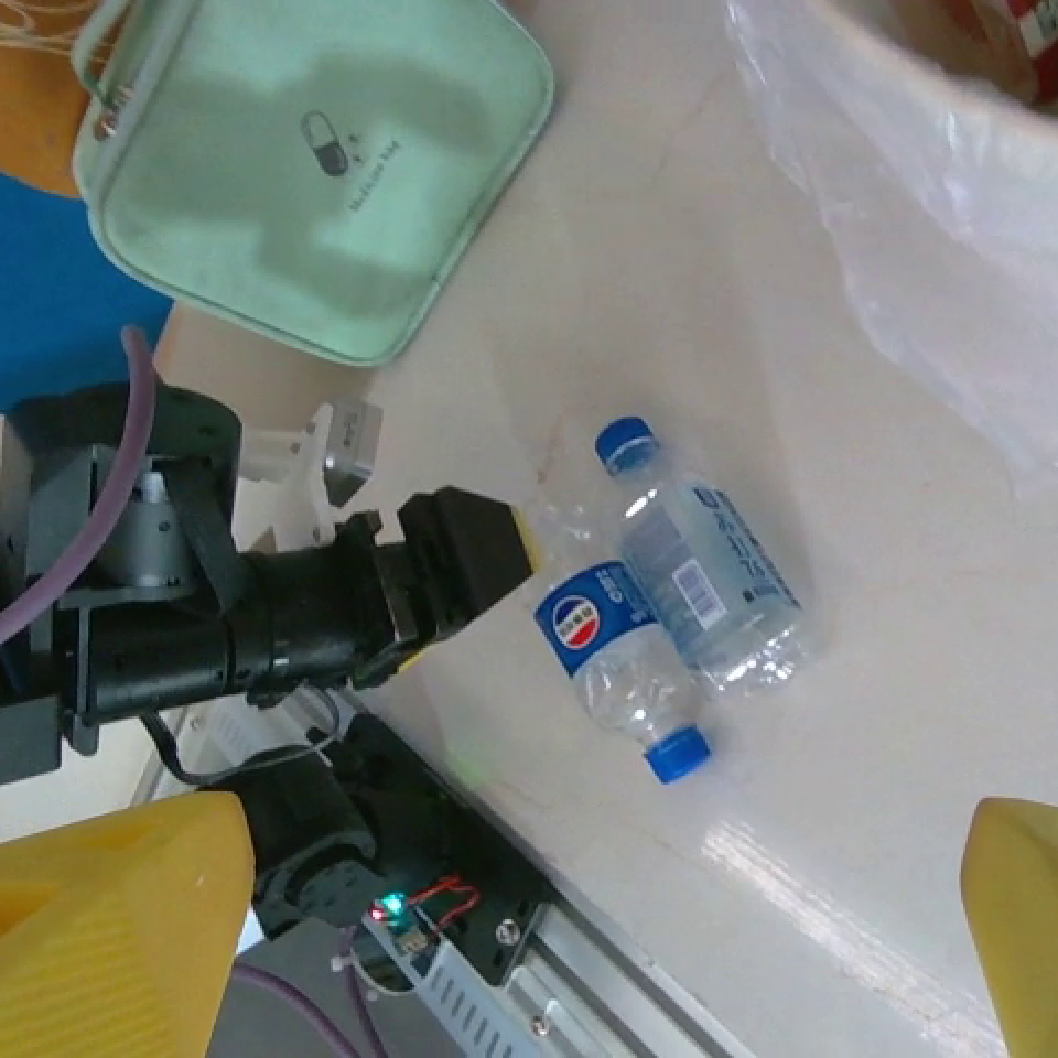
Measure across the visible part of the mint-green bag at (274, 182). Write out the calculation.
True span: about 26.3 cm
Edge pixels: (78, 182), (505, 182)
Span in pixels = 505 - 78 = 427 px
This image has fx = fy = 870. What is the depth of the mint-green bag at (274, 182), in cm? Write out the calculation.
Depth = focal length * true span / span in pixels = 870 * 26.3 / 427 = 53.6 cm
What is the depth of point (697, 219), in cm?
51.5
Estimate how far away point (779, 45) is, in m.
0.154
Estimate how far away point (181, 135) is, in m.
0.481
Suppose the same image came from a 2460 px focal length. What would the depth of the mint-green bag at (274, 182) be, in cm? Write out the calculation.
Depth = focal length * true span / span in pixels = 2460 * 26.3 / 427 = 151.5 cm
